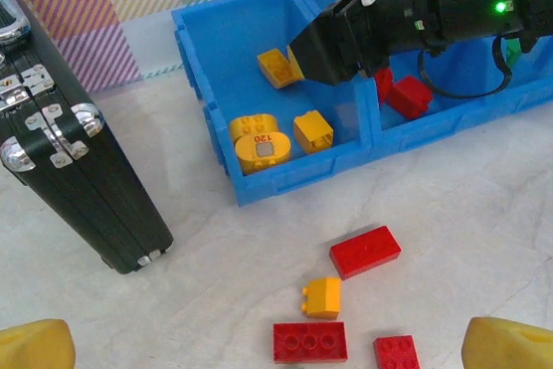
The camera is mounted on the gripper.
1. Judging by the camera view, is the black case @ <54, 139> farther away than 86 mm from the gripper's fingertips, straight-line?
Yes
2. To get the black case @ <54, 139> over to the long red plastic building brick @ <399, 365>, would it have to go right or left in the image?
Right
3. Would the gripper's fingertips stop short of the long red plastic building brick @ <399, 365> on a forward move of 100 mm?
Yes
4. in the picture, is the black case @ <54, 139> down or up relative to the long red plastic building brick @ <399, 365>?
Up
